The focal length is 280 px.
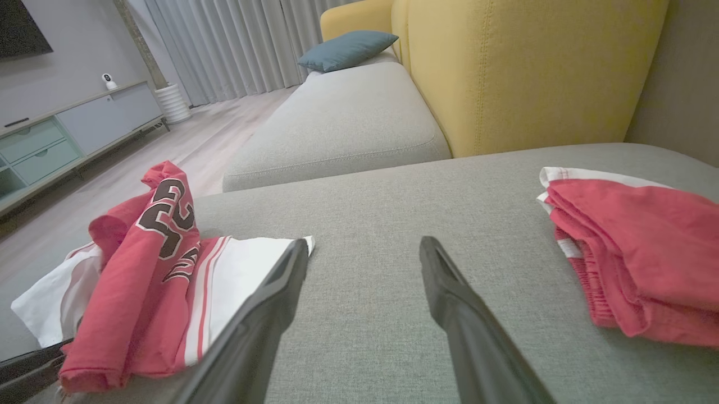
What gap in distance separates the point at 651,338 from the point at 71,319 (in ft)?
1.42

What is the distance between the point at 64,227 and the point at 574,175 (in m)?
2.17

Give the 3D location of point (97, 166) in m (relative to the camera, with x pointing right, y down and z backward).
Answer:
(-2.233, -0.493, -2.265)

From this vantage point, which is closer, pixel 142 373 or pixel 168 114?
pixel 142 373

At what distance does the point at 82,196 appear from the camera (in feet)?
5.81

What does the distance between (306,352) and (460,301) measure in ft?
0.57

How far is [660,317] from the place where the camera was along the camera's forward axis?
150mm

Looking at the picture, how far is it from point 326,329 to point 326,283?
4.7cm

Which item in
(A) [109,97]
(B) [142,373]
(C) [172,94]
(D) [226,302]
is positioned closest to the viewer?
(B) [142,373]

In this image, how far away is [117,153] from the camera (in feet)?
8.10

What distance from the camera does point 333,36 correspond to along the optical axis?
2462 mm

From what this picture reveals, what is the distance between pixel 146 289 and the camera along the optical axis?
23.9 centimetres

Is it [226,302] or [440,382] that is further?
[226,302]

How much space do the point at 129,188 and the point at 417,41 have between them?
185.5cm

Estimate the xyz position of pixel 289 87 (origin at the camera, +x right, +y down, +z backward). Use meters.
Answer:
(-0.912, -1.758, -3.507)

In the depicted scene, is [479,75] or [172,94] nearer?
[479,75]

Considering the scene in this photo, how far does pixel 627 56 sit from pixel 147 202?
72.0 cm

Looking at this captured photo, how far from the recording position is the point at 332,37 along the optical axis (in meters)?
2.46

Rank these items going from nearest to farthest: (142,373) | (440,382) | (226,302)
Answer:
(440,382)
(142,373)
(226,302)

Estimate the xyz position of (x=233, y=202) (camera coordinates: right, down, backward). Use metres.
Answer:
(-0.209, -0.037, -0.453)

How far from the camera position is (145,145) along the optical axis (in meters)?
2.52

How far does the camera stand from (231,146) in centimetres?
198.0

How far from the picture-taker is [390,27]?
7.777ft
